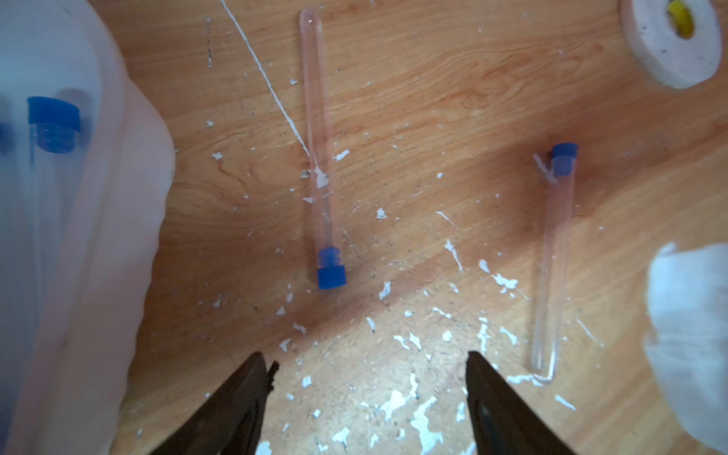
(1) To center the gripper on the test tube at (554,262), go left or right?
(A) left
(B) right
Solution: (B) right
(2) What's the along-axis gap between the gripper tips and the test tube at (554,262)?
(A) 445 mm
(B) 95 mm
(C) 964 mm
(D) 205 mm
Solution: (B) 95 mm
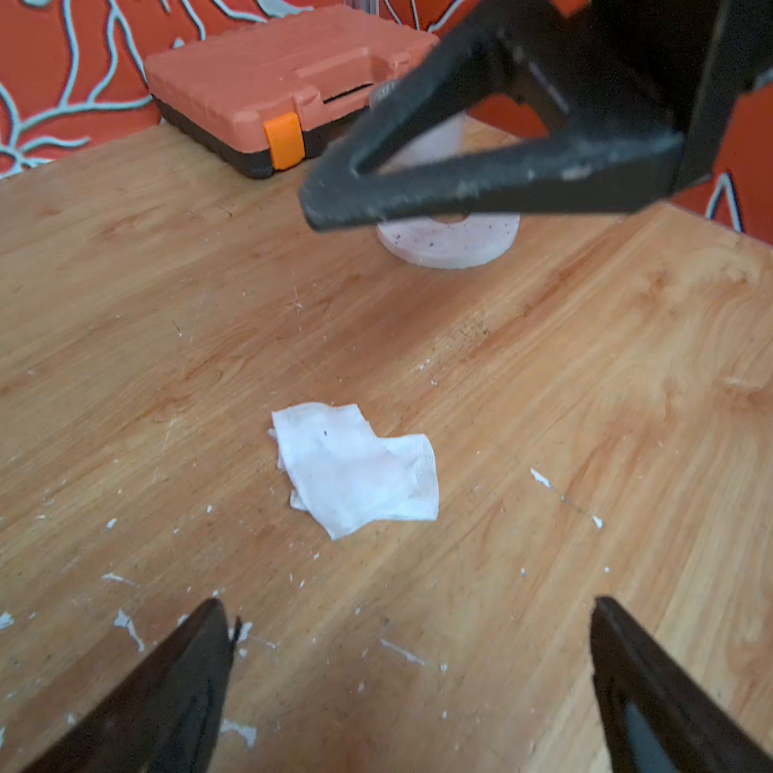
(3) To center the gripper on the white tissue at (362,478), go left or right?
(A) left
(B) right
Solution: (A) left
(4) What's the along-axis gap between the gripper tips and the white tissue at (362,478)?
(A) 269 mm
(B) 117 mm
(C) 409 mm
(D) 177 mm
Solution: (B) 117 mm
